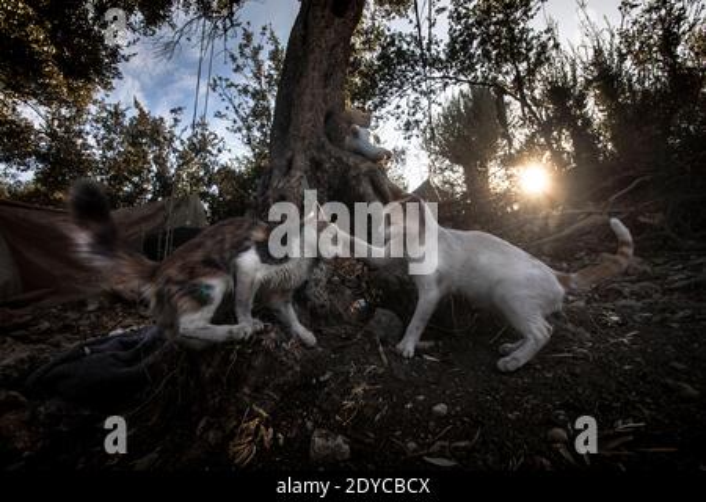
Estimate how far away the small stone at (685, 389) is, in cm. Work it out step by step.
Edges: (668, 379), (697, 398)
Physical size ≈ 6.0 cm
Size in the image = sqrt((697 - 668)^2 + (398 - 379)^2) = 35 px
Focal length ≈ 310 px
Depth = focal length * physical size / size in the image = 310 * 6.0 / 35 = 53.1 cm
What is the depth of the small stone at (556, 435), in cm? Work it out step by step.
Edges: (547, 434), (567, 434)
Physical size ≈ 3.0 cm
Size in the image = 567 - 547 = 20 px
Depth = focal length * physical size / size in the image = 310 * 3.0 / 20 = 46.5 cm
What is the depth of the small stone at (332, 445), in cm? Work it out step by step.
Edges: (309, 447), (350, 447)
Physical size ≈ 6.0 cm
Size in the image = 350 - 309 = 41 px
Depth = focal length * physical size / size in the image = 310 * 6.0 / 41 = 45.4 cm
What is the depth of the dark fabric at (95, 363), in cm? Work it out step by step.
Edges: (25, 387), (163, 348)
Physical size ≈ 30.6 cm
Size in the image = sqrt((163 - 25)^2 + (387 - 348)^2) = 143 px
Depth = focal length * physical size / size in the image = 310 * 30.6 / 143 = 66.3 cm
